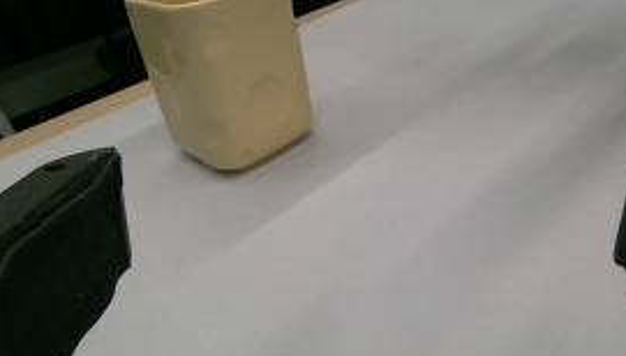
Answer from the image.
- Please report how much more distance separates the camera from the surface at (33,33) than from the surface at (326,317). Give it in cm.
- The surface at (33,33) is farther by 130.5 centimeters.
- Tell me which of the surface at (192,181) and the surface at (527,211) is more distant from the lens.
- the surface at (192,181)
- Find the depth of the surface at (435,121). Give it in cm.
- Approximately 34.4 centimeters.
